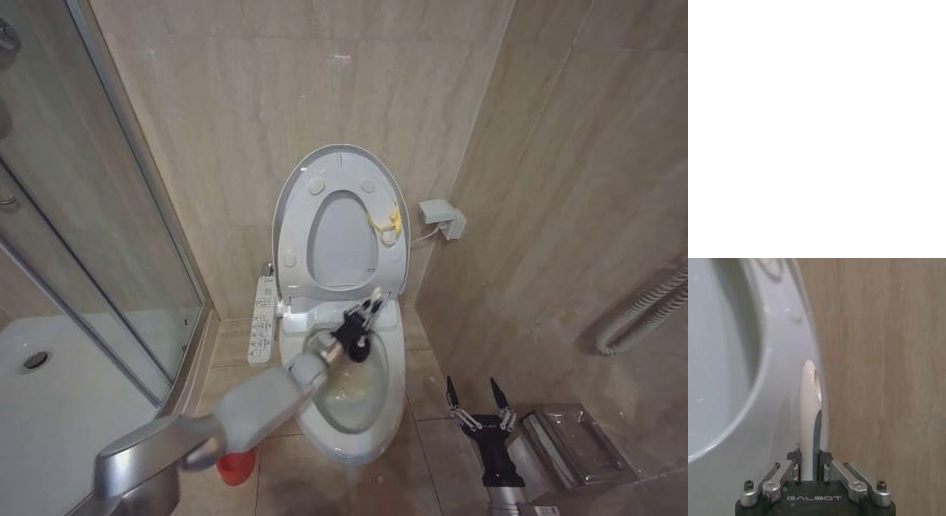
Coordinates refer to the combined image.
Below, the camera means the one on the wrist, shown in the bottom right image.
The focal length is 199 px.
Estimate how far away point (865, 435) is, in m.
0.518
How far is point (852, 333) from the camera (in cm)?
55.2
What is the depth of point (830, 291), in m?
0.604
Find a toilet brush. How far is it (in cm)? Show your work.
Pixel: (809, 421)
Edge pixels: (799, 420), (821, 420)
Size in pixels = 821 - 799 = 22 px
Actual size ≈ 2.0 cm
Depth = focal length × actual size / size in pixels = 199 × 2.0 / 22 = 18.1 cm
